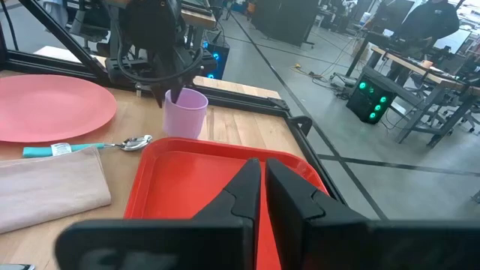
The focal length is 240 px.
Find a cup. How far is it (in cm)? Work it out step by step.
Pixel: (184, 112)
Edge pixels: (164, 110), (205, 115)
Size in pixels = √((205 - 164)² + (115 - 110)²) = 41 px
True size ≈ 8.1 cm
Distance = focal length × true size / size in pixels = 240 × 8.1 / 41 = 47.4 cm
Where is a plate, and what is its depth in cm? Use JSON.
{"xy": [55, 107], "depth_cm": 49.5}
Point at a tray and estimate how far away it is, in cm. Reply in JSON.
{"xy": [187, 167], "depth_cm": 45.7}
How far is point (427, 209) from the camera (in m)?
2.091
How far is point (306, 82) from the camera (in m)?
4.105
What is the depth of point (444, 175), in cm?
269.1
